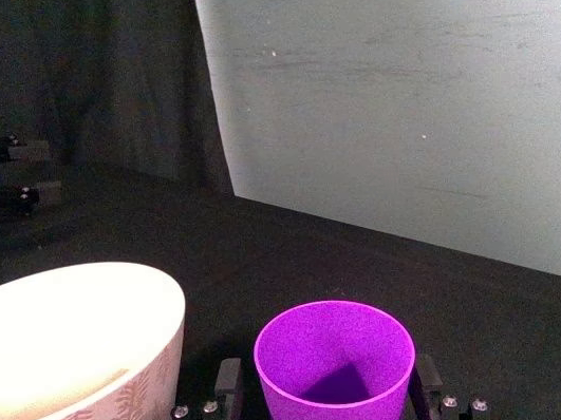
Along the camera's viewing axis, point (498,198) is 63.2 centimetres out.
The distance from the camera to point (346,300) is 33.8 centimetres.
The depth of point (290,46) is 79.2 centimetres.
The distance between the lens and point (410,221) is 74.6 centimetres.
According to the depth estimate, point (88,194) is 64.7 centimetres from the camera.
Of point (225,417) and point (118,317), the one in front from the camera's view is point (225,417).
